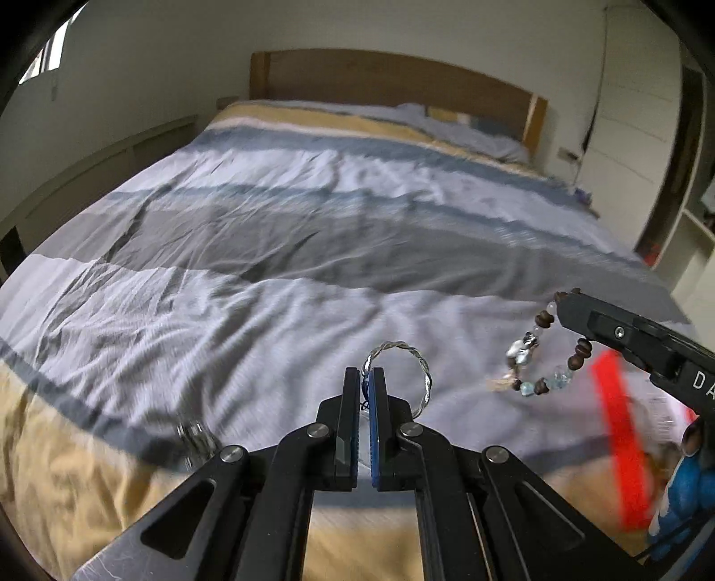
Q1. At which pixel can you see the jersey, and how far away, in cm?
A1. I can't tell, because I don't see any jersey.

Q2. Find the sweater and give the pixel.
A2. I'd need a view that shows the sweater, and this one doesn't.

